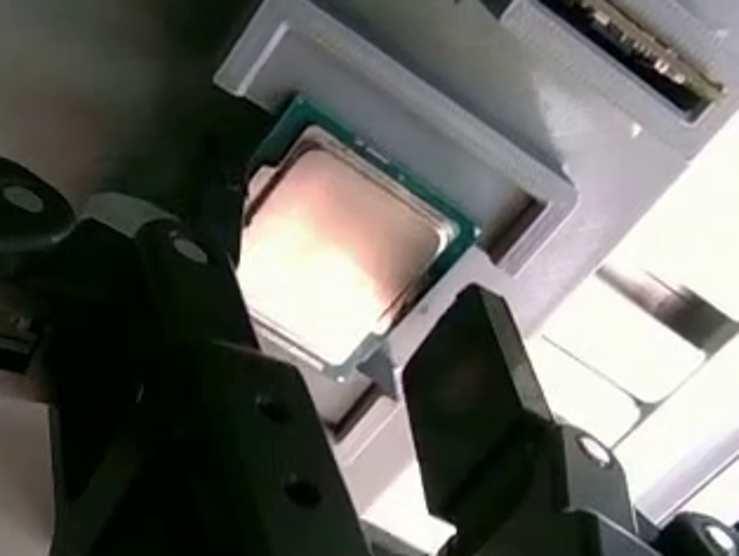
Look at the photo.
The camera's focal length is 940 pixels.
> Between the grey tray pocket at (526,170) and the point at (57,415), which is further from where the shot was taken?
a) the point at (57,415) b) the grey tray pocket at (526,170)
b
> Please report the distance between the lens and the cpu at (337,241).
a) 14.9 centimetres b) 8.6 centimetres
a
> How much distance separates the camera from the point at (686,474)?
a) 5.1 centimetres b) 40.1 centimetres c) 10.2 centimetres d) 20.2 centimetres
d
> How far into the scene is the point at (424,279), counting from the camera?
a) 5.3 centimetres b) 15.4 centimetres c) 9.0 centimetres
b
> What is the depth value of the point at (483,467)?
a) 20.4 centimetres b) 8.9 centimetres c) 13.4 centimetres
c
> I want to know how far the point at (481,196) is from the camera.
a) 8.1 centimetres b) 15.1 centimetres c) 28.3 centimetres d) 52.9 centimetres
b
